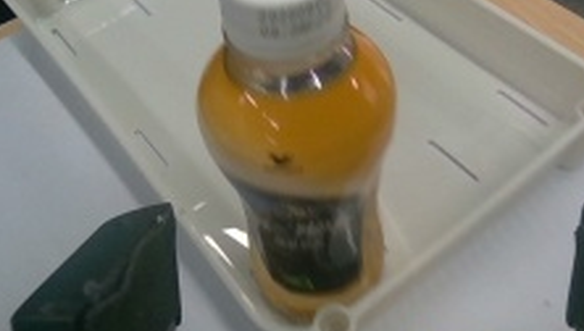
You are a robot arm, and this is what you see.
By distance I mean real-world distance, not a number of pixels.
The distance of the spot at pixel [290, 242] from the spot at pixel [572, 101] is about 188 millimeters.
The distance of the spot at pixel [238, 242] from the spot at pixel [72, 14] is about 216 millimeters.
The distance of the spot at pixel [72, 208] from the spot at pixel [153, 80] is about 95 millimeters.
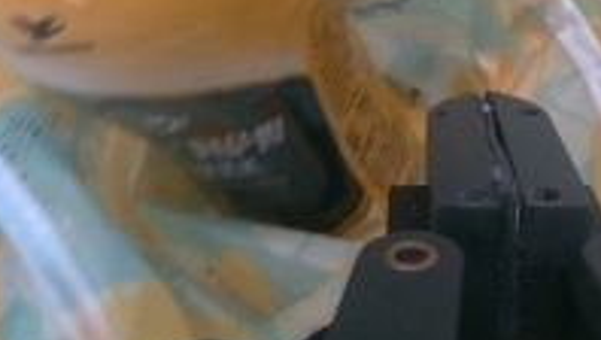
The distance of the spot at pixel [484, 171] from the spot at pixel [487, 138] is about 13 millimeters.
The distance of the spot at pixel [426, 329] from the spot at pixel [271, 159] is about 78 millimeters.
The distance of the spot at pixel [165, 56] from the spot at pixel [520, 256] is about 55 millimeters.
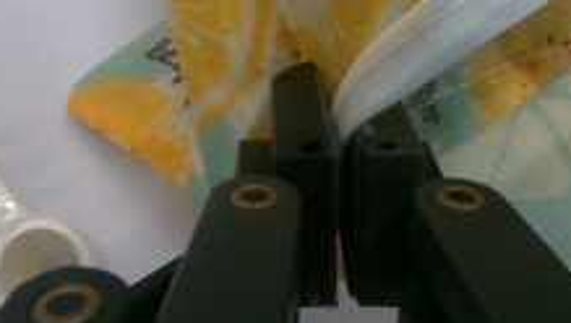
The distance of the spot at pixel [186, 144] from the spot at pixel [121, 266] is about 40 millimeters.
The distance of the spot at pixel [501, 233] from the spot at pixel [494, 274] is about 9 millimeters.
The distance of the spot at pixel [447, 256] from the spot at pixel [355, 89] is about 38 millimeters.
